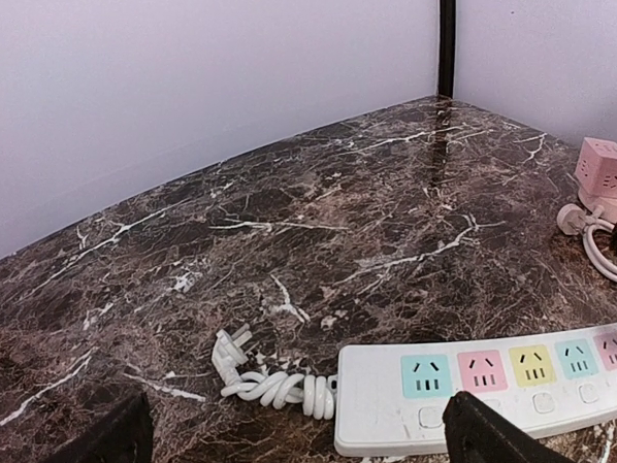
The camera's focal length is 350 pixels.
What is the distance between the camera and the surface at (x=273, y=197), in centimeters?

47 cm.

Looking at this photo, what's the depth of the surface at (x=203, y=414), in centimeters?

24 cm.

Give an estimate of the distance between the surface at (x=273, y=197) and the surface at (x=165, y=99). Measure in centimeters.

24 cm.

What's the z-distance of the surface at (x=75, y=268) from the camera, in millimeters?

387 mm.

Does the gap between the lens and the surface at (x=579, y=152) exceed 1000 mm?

No.

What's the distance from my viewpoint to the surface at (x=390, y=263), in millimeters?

352 mm.

